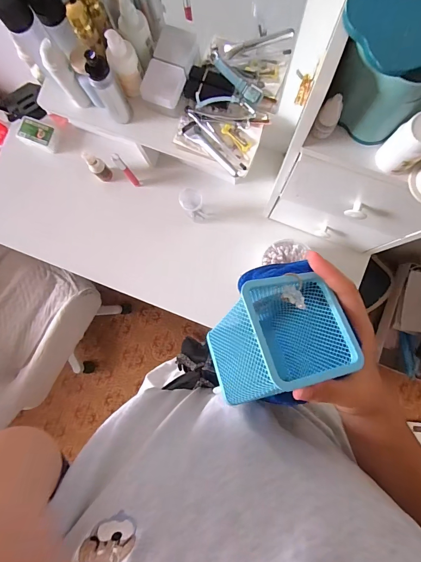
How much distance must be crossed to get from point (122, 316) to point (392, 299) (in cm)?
104.9

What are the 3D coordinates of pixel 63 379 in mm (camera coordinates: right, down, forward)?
(-646, 435, 1422)

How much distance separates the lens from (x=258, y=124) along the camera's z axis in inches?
21.85

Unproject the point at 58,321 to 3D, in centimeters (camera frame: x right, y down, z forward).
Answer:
(-40.5, 10.7, 86.0)

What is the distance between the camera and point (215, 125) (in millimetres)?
552

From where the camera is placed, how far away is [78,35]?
1.618 feet

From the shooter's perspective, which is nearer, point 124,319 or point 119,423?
point 119,423

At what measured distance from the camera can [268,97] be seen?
542mm

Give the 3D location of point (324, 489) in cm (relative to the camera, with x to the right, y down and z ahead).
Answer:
(7.9, 14.4, 22.3)

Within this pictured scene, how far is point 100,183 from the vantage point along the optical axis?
69.9 cm

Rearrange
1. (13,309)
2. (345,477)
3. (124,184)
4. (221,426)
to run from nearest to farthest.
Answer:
(345,477) < (221,426) < (124,184) < (13,309)

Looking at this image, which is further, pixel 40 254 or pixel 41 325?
pixel 41 325

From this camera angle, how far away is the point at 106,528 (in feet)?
0.69

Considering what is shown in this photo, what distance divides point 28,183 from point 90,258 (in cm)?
22.1

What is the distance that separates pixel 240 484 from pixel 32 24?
0.62m

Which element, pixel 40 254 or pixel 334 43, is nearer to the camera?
pixel 334 43

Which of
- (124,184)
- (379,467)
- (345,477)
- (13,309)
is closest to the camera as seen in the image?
(345,477)

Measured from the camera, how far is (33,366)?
33.59 inches

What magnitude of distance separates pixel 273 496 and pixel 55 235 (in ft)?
2.31

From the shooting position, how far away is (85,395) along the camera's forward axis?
4.670ft

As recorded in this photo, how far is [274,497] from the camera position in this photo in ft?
0.71

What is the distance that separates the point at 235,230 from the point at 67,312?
20.37 inches

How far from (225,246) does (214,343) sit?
17.11 inches
